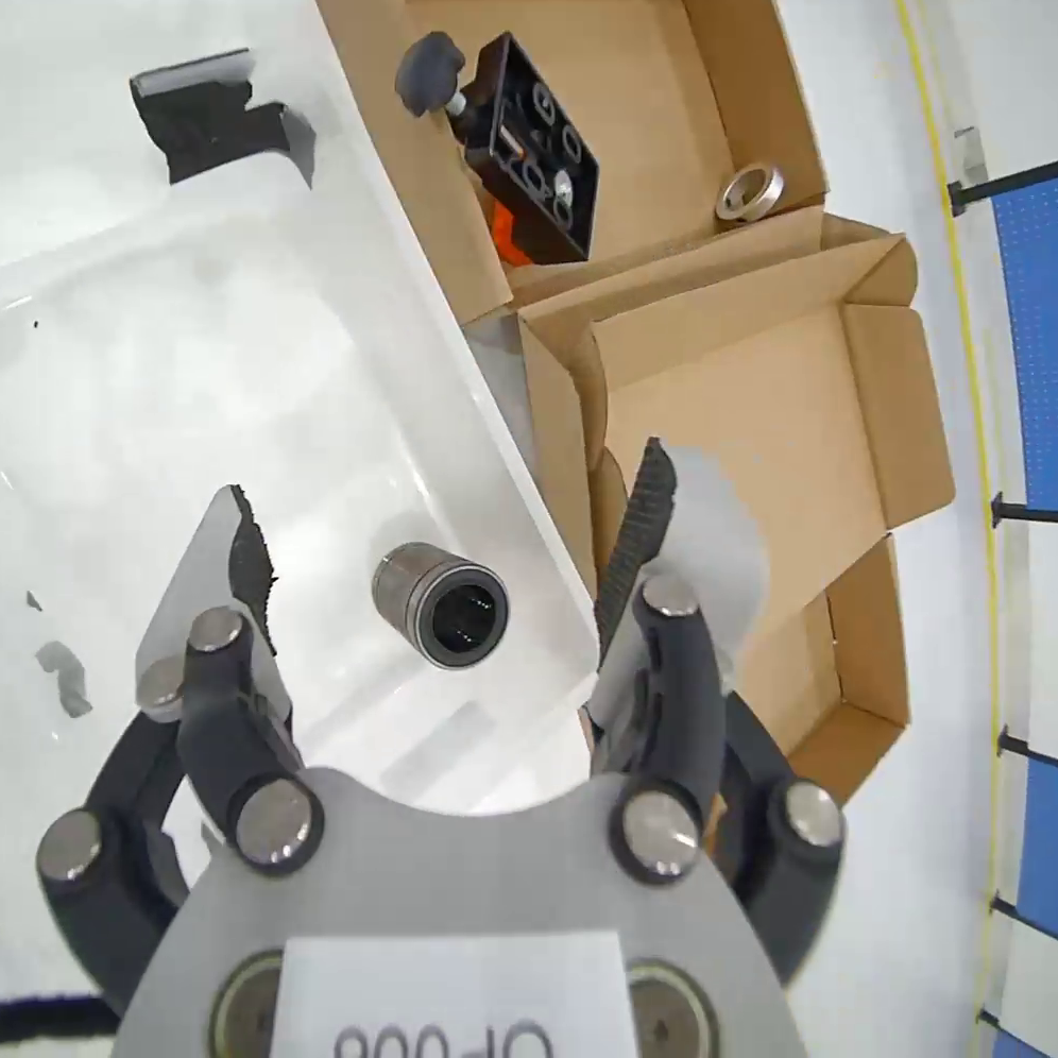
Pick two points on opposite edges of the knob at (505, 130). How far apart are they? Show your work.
Physical size ≈ 13.4 cm
Opposite edges: (430, 33), (592, 242)
Size in pixels = √((592 − 430)² + (242 − 33)²) = 264 px
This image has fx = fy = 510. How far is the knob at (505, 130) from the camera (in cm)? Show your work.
Depth = focal length × physical size ÷ size in pixels = 510 × 13.4 ÷ 264 = 25.9 cm
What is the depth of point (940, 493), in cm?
38.6
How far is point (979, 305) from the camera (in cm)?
191.4
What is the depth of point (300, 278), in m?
0.27
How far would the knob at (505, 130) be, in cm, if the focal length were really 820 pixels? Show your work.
Depth = focal length × physical size ÷ size in pixels = 820 × 13.4 ÷ 264 = 41.6 cm
